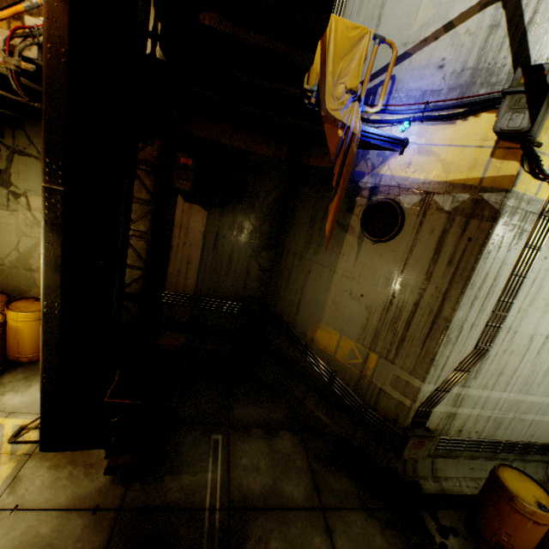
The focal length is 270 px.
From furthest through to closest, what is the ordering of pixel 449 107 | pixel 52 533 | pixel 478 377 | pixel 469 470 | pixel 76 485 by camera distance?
pixel 469 470
pixel 478 377
pixel 449 107
pixel 76 485
pixel 52 533

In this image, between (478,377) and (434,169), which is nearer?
(434,169)

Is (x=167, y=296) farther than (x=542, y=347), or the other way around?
(x=167, y=296)

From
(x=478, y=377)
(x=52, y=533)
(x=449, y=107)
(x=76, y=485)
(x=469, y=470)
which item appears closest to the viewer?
(x=52, y=533)

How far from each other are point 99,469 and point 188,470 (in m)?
1.32

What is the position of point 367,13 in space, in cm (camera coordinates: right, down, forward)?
(180, -505, 531)

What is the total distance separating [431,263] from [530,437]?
4.57 m

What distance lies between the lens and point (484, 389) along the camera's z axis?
16.6 ft

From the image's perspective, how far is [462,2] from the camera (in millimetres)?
4246

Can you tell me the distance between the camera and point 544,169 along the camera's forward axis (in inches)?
150

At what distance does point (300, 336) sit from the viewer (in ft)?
22.0

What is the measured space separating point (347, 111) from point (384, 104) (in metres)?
1.04

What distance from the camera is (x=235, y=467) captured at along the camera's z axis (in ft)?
15.5

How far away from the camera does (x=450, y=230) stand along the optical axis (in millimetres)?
4441

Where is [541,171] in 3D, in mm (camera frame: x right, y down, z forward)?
(3732, -1444, 3834)

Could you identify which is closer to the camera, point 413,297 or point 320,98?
point 320,98

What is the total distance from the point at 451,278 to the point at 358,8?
18.3 ft

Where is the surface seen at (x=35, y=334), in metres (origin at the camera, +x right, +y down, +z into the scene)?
(-4.94, 1.23, 5.67)

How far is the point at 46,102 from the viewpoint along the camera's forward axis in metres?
2.94

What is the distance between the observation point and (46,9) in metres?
2.72

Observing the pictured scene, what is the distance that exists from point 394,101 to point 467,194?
2197 mm

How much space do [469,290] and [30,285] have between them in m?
9.22

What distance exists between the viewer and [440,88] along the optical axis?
14.7 feet
